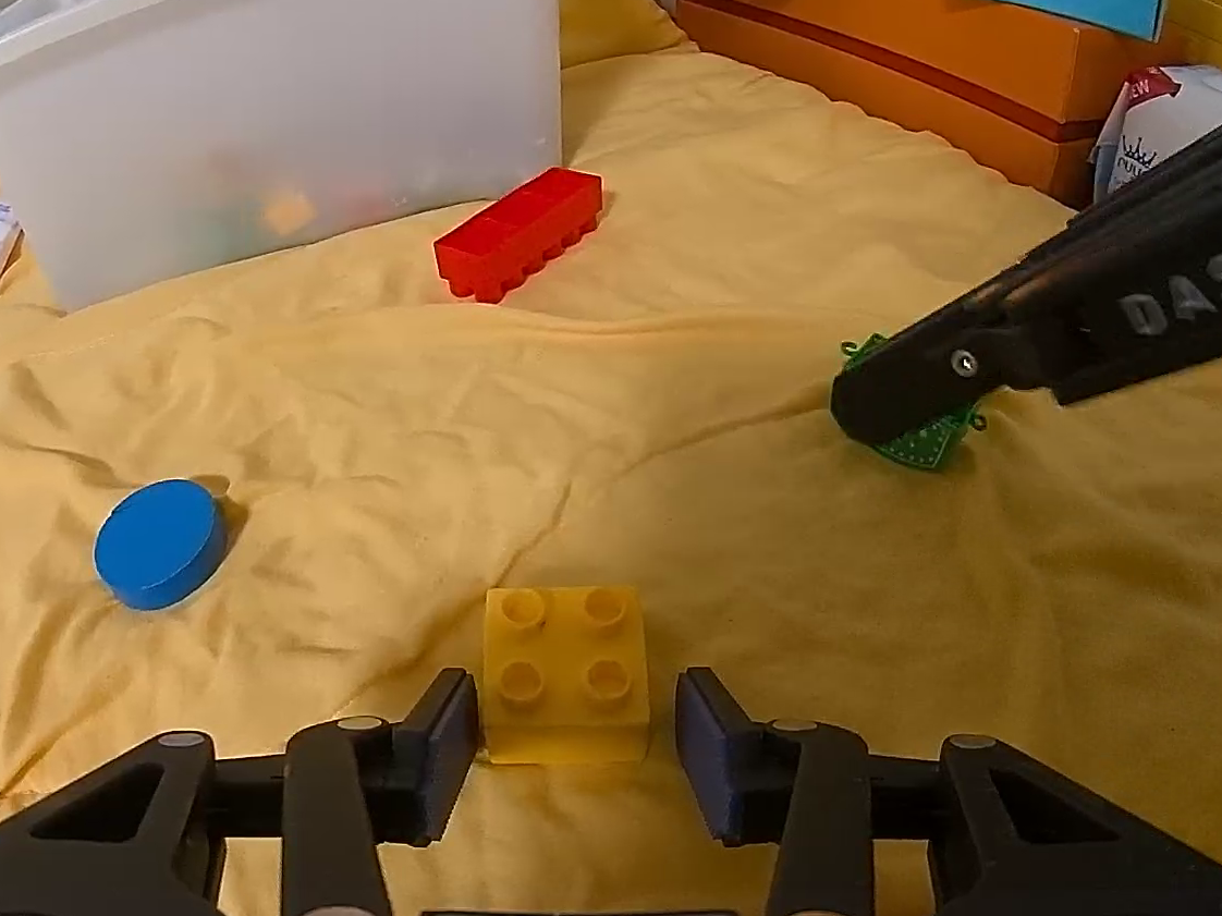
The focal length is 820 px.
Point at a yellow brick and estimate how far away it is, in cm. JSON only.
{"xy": [563, 688], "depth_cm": 14.5}
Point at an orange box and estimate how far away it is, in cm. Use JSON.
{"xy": [882, 47], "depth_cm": 34.7}
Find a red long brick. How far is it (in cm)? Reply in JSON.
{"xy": [520, 235], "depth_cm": 27.3}
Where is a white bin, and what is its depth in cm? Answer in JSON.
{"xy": [272, 82], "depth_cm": 26.4}
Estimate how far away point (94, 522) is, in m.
0.21
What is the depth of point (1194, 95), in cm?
23.5
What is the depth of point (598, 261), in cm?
29.0
